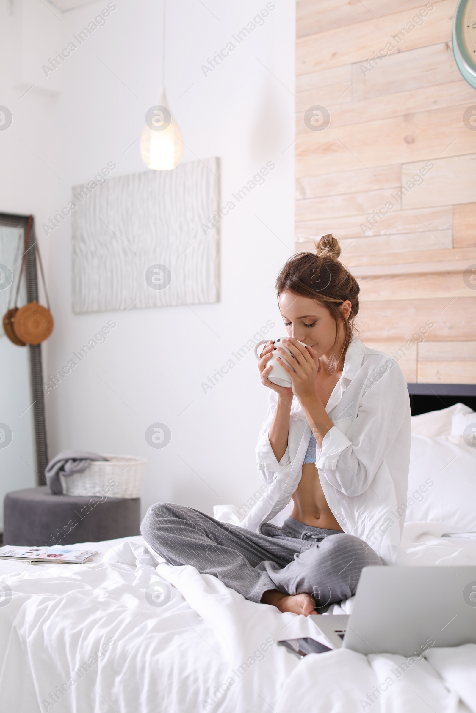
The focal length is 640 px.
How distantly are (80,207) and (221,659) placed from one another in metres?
3.10

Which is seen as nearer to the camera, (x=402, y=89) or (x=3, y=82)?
(x=402, y=89)

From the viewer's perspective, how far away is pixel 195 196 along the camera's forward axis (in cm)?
317

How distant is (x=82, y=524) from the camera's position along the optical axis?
2.78m

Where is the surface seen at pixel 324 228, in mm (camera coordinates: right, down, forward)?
(358, -532, 2660)

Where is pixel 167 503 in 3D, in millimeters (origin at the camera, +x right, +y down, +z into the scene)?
(-173, 360, 1562)

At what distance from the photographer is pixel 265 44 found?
291 centimetres

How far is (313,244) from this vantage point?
8.80ft

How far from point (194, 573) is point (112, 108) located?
2.90m

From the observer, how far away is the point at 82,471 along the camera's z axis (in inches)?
115

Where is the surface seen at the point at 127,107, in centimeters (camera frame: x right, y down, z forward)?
(-59, -134, 344)

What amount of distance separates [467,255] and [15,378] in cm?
253

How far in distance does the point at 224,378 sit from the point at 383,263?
978mm

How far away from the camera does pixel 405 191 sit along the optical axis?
2.44 metres

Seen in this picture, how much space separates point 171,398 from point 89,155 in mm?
1487

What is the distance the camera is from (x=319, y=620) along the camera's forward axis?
45.2 inches

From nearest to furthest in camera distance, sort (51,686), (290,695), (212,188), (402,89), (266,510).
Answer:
(290,695) → (51,686) → (266,510) → (402,89) → (212,188)

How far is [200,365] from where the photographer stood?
317 centimetres

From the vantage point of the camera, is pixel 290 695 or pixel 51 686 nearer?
pixel 290 695

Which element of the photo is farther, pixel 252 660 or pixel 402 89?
pixel 402 89

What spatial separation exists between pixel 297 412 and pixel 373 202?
1.19 meters

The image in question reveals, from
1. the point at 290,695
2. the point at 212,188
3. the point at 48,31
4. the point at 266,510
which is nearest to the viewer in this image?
the point at 290,695

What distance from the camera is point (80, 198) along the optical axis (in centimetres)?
367
